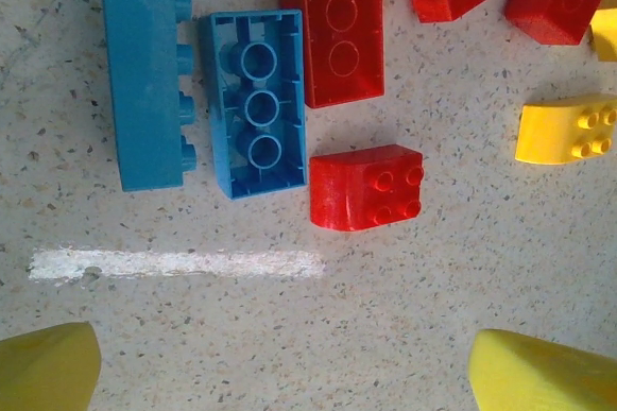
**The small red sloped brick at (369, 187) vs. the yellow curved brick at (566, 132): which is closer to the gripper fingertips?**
the small red sloped brick

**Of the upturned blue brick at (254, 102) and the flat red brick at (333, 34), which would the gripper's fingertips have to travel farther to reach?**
the flat red brick

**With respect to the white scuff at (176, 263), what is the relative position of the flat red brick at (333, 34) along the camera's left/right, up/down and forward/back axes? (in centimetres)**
6.4cm to the right, 8.7cm up, 2.9cm back

